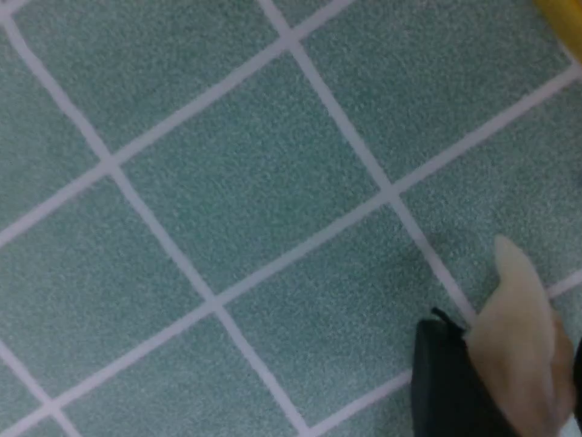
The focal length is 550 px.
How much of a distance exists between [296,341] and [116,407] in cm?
4.7

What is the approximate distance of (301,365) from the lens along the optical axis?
0.131m

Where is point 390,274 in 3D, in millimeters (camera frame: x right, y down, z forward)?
(23, 13, 126)

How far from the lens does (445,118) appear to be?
12.0 cm

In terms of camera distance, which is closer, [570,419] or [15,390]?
[570,419]

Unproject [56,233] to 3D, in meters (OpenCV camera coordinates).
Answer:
(-0.054, 0.003, 0.129)

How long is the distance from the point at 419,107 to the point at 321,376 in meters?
0.067

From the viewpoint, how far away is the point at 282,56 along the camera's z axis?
120 mm

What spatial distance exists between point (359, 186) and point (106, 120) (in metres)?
0.059

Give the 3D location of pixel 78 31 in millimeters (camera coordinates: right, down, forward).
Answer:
(-46, -41, 122)

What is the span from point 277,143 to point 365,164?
2.0 cm

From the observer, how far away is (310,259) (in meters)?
0.127

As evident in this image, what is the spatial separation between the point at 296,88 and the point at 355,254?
0.130ft

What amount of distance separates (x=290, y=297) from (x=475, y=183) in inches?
1.95

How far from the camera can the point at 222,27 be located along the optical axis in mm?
120

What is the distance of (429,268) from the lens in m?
0.126

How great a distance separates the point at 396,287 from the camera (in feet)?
0.416

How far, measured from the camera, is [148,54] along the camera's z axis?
4.79 inches

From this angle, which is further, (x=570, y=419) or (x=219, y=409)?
(x=219, y=409)

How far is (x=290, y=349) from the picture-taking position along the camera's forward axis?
0.130 m
